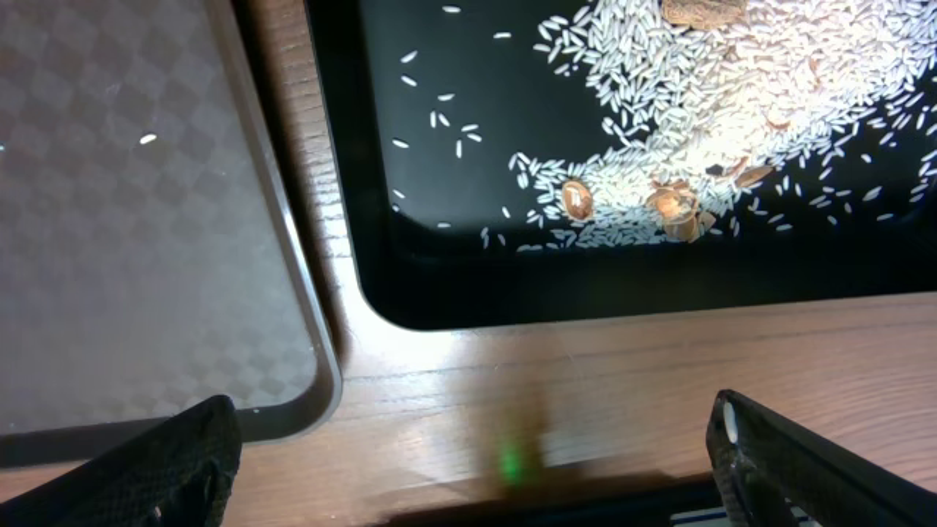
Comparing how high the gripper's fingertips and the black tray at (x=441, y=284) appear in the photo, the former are lower.
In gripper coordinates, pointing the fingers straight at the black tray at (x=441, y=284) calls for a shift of 0.011 metres left and 0.027 metres down.
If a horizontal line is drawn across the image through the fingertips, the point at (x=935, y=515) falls below it.
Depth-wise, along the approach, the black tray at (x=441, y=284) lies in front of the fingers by 0.118 metres.
